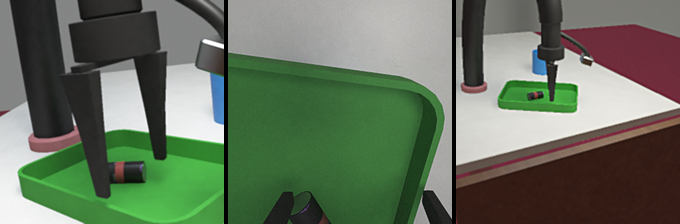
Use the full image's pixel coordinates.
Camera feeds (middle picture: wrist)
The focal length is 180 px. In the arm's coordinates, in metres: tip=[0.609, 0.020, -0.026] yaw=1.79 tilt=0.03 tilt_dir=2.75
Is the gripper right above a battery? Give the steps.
Battery: at (308, 210)
Spot straight below the gripper: (357, 168)
Gap right in the picture ≈ -0.043 m
Gap up in the picture ≈ -0.025 m
Picture right, in the arm's axes = (cos(yaw), sin(yaw)) = (cos(1.79), sin(1.79)) = (-0.217, 0.976)
Picture up, in the arm's axes = (-sin(yaw), cos(yaw)) = (-0.976, -0.217)
Move = gap right × picture right + gap up × picture up = -0.043 × (-0.217, 0.976) + (-0.025) × (-0.976, -0.217) = (0.034, -0.037) m
Target = tip + move = (0.609, 0.020) + (0.034, -0.037) = (0.643, -0.017) m
Distance to move = √(0.034² + (-0.037)²) = 0.050 m
Lined up (within 0.02 m)? 0.050 ≥ 0.02, so no
